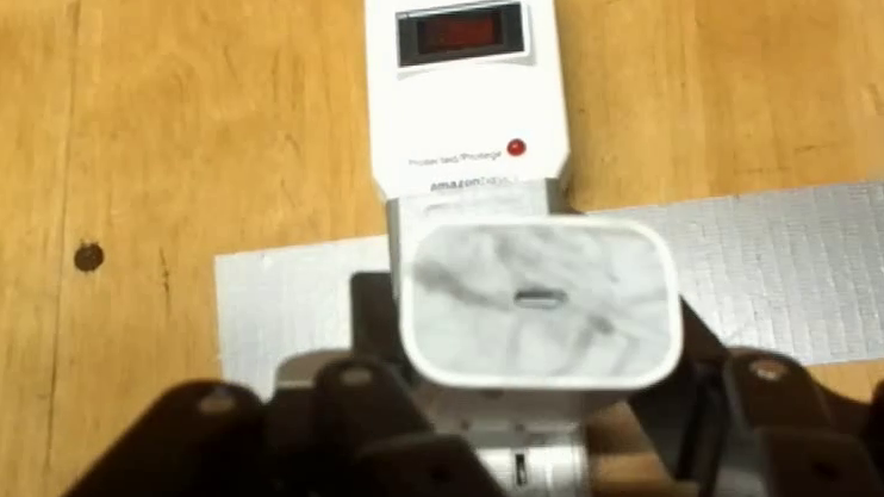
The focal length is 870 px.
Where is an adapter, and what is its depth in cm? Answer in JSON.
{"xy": [542, 315], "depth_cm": 14.0}
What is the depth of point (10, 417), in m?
0.257
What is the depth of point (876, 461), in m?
0.119
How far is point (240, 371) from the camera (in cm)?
24.8
